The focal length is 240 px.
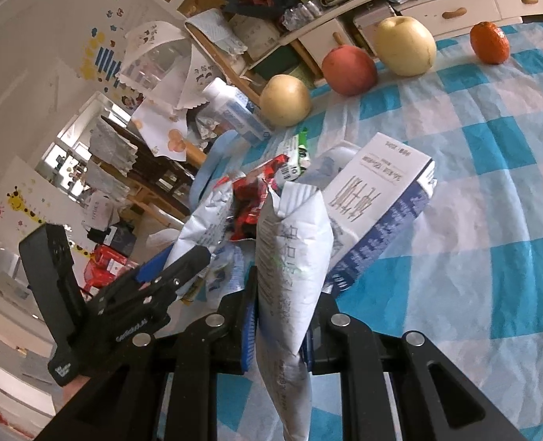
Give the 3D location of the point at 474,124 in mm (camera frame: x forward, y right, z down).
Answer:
(142, 175, -82)

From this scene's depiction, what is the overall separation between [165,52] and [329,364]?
173.4 centimetres

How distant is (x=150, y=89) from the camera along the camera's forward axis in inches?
41.93

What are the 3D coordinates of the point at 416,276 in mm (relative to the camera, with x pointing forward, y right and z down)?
(133, 93, 37)

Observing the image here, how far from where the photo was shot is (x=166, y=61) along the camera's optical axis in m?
1.22

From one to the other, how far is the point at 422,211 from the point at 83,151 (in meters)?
4.94

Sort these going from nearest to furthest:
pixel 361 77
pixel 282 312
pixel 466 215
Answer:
1. pixel 282 312
2. pixel 466 215
3. pixel 361 77

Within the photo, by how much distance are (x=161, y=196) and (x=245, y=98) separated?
1.53 metres

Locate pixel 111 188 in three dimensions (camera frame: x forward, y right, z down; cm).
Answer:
(156.8, -124.3, -23.7)

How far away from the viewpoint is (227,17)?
3.723ft

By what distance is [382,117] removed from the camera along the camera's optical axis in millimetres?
229

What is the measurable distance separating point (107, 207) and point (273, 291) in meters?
3.53

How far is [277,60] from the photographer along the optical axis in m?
1.23

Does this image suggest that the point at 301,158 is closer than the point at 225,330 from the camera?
No

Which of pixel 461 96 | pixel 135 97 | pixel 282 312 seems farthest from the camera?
pixel 135 97

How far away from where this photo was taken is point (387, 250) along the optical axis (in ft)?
0.52

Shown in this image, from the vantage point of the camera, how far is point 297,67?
1242 mm

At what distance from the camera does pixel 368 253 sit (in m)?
0.14

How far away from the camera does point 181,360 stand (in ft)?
0.19

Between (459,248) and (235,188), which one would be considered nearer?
(459,248)

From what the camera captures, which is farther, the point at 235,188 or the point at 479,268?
the point at 235,188

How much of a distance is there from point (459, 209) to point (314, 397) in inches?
6.45

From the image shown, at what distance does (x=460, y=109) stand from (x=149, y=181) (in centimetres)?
180.7
